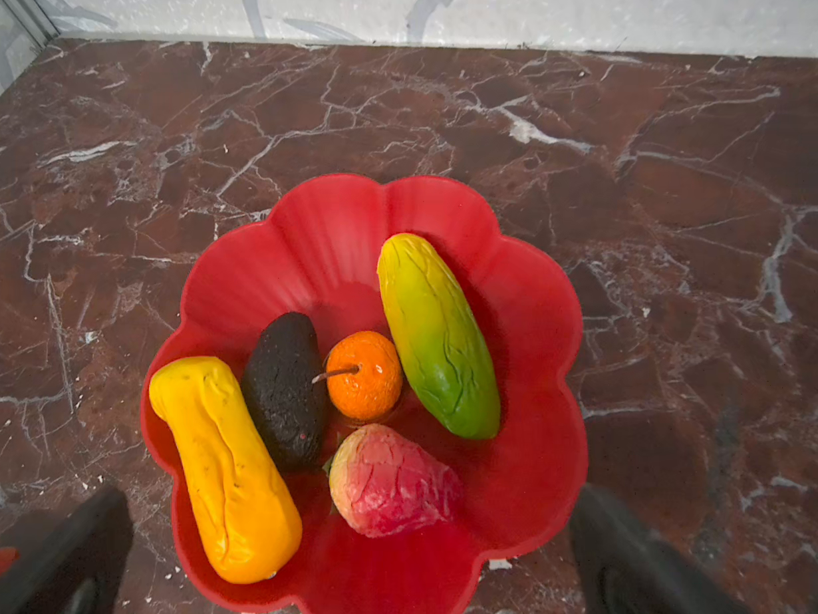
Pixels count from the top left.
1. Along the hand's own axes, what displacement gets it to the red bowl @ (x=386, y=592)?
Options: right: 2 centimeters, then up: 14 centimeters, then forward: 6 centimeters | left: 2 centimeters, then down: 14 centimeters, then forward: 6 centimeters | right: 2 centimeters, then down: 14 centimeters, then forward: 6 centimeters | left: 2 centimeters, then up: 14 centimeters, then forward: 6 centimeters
right: 2 centimeters, then down: 14 centimeters, then forward: 6 centimeters
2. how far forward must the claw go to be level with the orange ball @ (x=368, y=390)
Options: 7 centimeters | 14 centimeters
14 centimeters
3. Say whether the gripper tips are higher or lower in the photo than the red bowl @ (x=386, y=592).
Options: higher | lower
higher
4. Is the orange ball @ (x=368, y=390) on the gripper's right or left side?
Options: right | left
right
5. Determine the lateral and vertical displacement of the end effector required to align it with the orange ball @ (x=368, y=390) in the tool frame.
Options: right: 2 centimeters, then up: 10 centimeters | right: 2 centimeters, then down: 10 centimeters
right: 2 centimeters, then down: 10 centimeters
